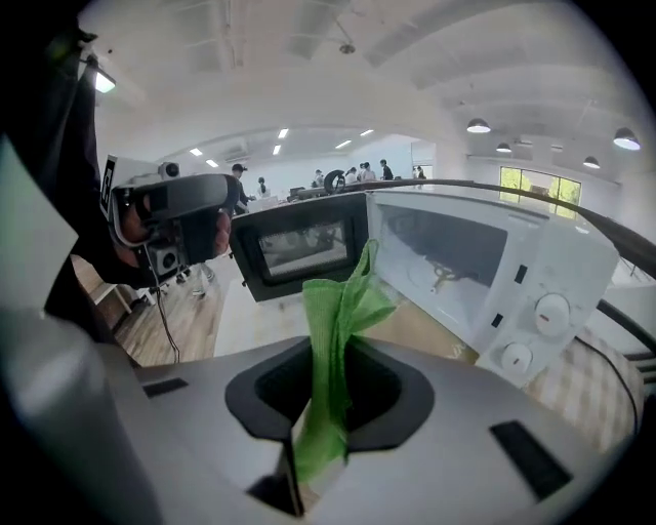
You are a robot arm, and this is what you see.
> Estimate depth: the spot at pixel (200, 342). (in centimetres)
102.8 cm
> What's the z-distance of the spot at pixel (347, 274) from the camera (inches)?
17.2 in
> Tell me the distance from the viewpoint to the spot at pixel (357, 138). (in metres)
3.465 m
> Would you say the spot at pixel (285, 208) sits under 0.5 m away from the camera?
yes
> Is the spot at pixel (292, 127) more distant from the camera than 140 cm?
yes
